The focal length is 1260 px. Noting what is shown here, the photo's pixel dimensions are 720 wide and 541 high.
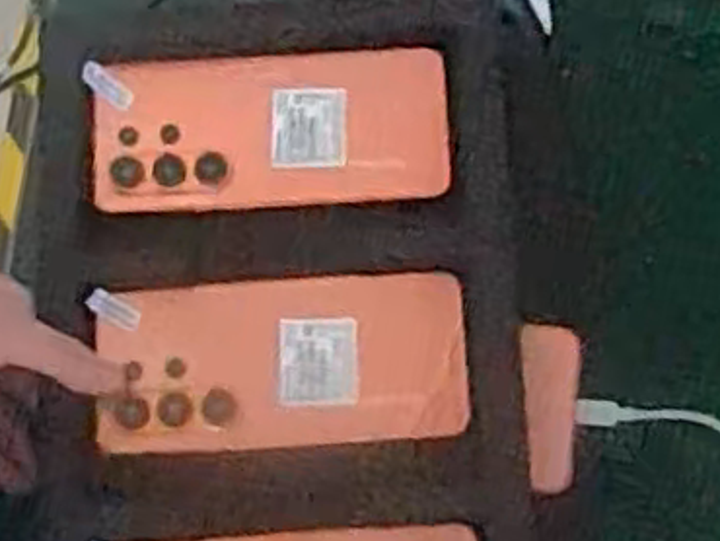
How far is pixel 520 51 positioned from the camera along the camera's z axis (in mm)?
645

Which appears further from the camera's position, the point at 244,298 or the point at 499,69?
the point at 499,69

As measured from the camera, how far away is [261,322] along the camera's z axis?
0.579m

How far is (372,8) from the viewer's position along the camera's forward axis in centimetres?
64.5

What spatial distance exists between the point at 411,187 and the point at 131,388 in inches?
6.27

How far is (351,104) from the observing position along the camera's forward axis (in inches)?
23.72

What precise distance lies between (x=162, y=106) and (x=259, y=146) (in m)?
0.052

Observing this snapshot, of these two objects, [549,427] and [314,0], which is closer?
[549,427]

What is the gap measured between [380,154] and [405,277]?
60mm

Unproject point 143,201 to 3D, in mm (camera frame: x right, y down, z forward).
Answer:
(-102, -32, 593)

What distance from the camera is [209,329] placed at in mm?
580

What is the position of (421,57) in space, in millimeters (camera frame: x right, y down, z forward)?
(29, -102, 606)

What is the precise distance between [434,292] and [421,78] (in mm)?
104

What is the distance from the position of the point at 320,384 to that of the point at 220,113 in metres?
0.141

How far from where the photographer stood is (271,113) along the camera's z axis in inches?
23.84

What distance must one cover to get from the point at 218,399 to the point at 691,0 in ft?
1.133

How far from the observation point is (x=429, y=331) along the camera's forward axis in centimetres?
57.1

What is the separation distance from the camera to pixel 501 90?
0.647 meters

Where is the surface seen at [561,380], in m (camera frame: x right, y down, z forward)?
(0.093, 0.051, 0.581)

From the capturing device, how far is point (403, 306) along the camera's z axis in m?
0.576
